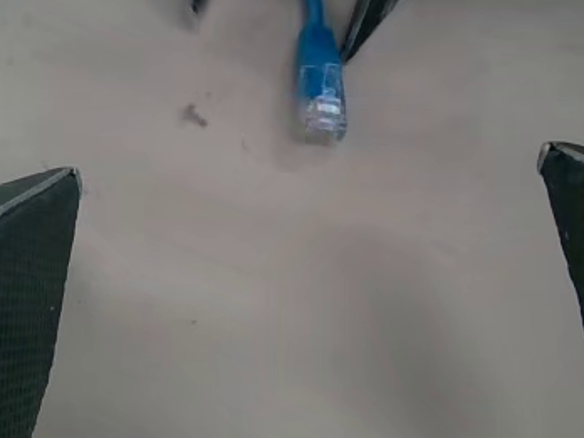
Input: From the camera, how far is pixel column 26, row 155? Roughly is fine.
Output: 154 mm.
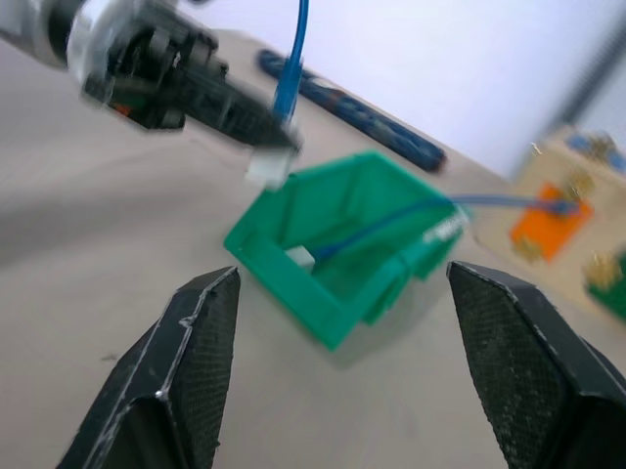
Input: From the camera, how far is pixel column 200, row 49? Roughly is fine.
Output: 201 mm.
